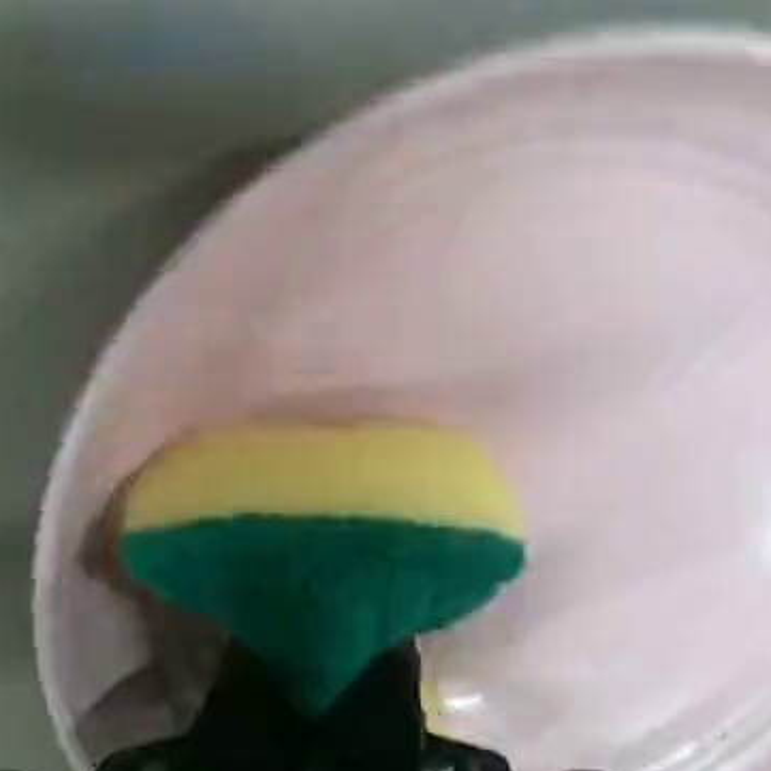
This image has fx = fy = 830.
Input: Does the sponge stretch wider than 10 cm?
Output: No.
